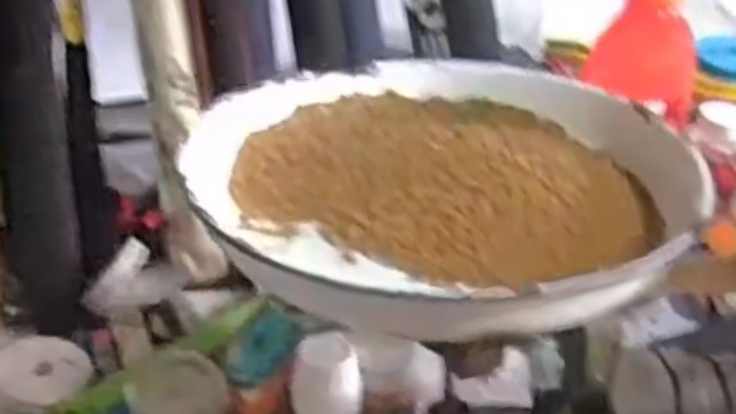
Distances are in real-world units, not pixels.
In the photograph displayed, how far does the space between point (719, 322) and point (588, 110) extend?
0.290m

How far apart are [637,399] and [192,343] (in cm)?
32.6

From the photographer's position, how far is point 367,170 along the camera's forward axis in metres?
0.554

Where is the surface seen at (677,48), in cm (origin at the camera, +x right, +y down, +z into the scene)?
(23.8, -12.2, 77.1)

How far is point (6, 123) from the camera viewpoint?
30.02 inches

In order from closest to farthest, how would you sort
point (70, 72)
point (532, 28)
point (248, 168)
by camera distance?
point (248, 168) < point (70, 72) < point (532, 28)

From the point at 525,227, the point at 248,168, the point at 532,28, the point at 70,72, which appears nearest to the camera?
the point at 525,227

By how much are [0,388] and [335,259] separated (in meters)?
0.324

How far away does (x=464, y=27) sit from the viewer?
87.3 centimetres

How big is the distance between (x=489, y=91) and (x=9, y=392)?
0.376m

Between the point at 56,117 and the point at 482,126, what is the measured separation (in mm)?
343

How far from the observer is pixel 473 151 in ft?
1.818

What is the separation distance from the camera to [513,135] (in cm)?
57.3

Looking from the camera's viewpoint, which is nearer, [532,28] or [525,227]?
[525,227]

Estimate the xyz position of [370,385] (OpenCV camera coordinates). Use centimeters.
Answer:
(0.2, 11.4, 64.6)

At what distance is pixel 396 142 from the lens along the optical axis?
57.8 cm

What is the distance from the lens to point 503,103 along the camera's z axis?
0.629 metres

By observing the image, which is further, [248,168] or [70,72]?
[70,72]

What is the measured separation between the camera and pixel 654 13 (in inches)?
29.51

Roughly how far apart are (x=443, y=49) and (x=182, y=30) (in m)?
0.232

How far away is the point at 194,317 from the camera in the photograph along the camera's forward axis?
75.5cm

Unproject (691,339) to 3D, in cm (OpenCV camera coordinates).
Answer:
(26.2, 10.7, 79.7)
